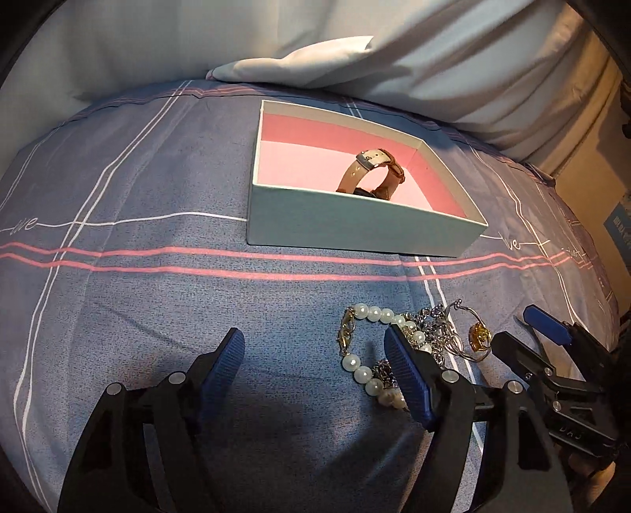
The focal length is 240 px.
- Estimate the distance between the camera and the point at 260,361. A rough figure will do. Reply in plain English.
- Its depth is about 116 millimeters.
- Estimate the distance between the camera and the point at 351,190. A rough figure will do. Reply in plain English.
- Its depth is about 180 millimeters.
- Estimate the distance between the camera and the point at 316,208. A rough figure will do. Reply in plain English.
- Its depth is about 138 millimeters.
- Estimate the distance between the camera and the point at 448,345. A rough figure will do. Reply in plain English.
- Its depth is about 153 millimeters.
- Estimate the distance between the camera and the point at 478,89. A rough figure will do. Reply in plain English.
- Its depth is about 286 millimeters.
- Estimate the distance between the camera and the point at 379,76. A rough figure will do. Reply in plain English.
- Its depth is about 307 millimeters.
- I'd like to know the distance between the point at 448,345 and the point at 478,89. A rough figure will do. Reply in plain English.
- It's about 467 millimeters.
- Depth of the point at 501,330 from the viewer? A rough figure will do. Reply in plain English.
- Around 169 millimeters.
